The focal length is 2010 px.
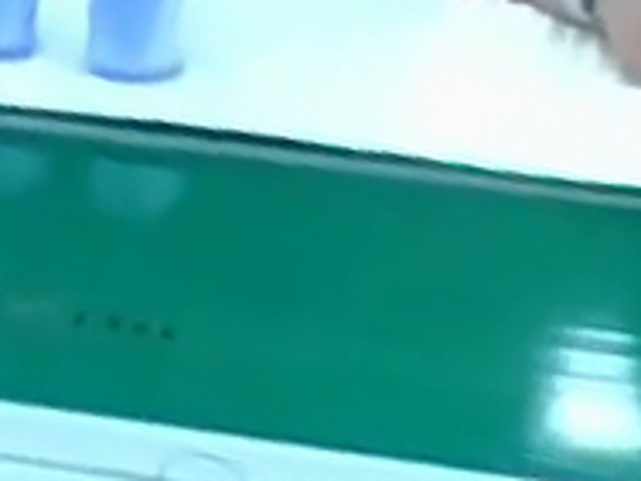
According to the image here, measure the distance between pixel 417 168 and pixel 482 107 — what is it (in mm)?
52

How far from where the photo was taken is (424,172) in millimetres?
1137

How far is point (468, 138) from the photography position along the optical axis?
1.13 metres

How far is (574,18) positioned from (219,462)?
542mm

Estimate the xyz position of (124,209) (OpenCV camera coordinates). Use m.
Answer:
(-0.116, -0.018, 1.191)

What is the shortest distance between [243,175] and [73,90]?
4.75 inches

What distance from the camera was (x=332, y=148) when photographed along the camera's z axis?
1117mm

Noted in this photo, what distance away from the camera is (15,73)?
44.58 inches

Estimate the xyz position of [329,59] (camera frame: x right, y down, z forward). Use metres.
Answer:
(0.005, -0.106, 1.191)

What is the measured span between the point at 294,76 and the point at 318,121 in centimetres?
4.3

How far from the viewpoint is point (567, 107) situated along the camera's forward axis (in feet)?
3.76

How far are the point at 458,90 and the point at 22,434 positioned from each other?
441 millimetres

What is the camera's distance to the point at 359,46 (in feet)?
3.93

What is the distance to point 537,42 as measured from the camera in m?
1.22

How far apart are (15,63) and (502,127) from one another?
0.28 metres

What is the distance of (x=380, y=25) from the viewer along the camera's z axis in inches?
48.15

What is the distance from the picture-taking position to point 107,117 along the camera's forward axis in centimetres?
112.1

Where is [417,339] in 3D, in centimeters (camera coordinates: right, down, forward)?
(5.6, 5.7, 116.2)
